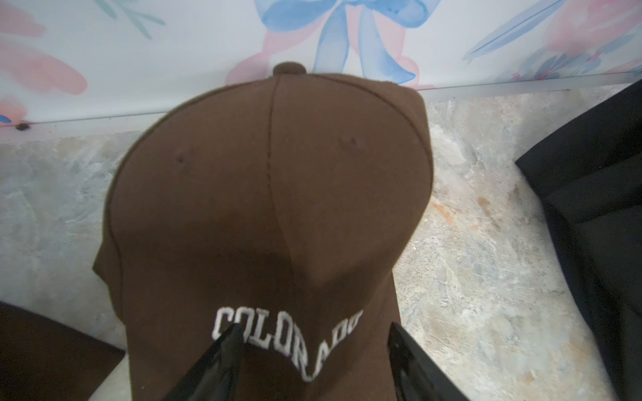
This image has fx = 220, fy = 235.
fingertip plane to the fabric at (582,167): 112 millimeters.
up/down move to align with the brown cap at (268,195) (tool frame): Up: 57 millimeters.
the fabric at (582,167) vert. offset from the gripper axis, wrist cam: Up: 30 millimeters.
